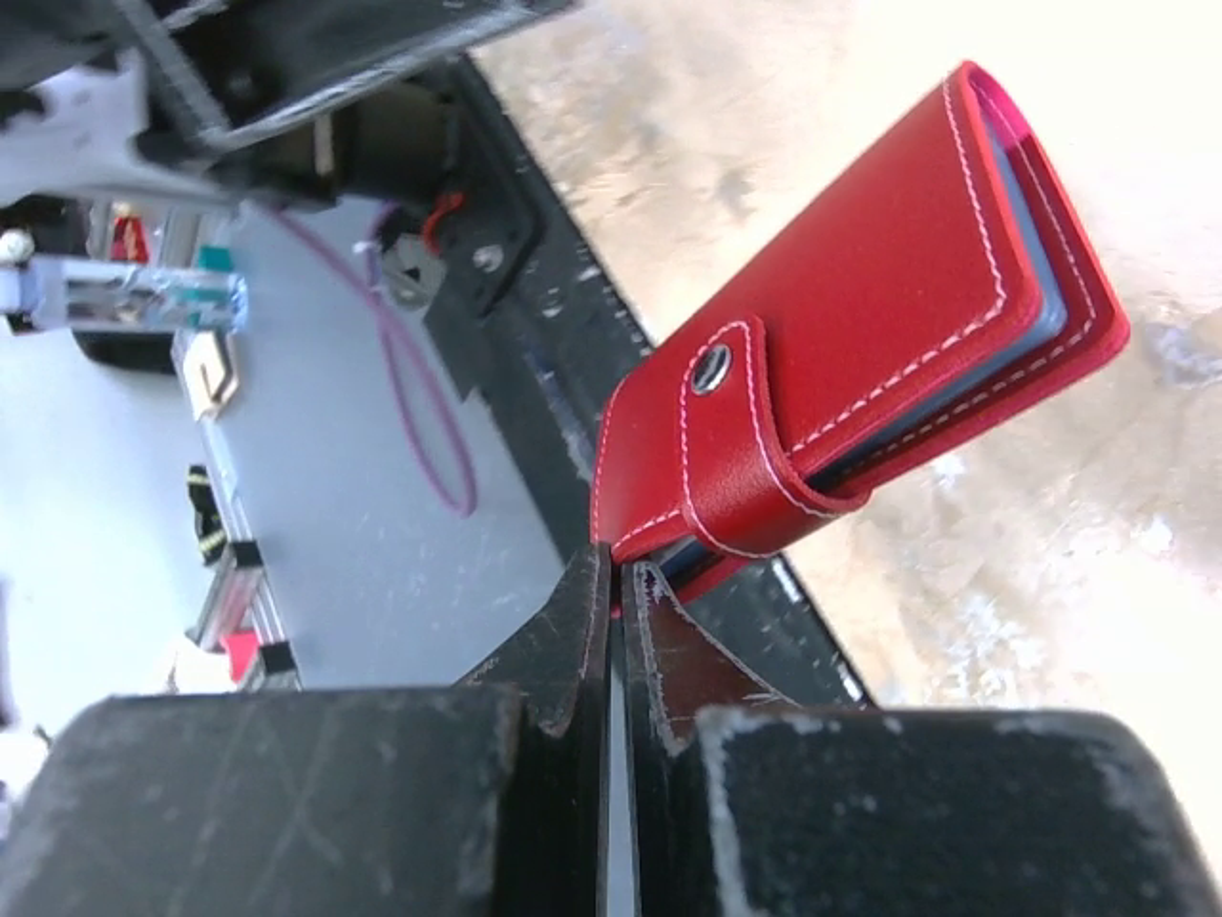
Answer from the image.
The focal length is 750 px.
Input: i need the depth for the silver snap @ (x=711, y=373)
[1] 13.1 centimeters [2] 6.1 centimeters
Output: 1
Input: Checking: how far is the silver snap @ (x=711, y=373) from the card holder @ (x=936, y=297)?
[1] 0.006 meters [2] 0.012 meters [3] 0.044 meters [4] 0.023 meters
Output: 3
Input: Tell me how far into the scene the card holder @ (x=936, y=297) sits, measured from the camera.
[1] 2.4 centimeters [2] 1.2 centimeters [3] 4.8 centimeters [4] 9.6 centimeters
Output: 4
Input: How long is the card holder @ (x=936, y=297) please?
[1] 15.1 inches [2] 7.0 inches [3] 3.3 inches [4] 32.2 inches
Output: 3
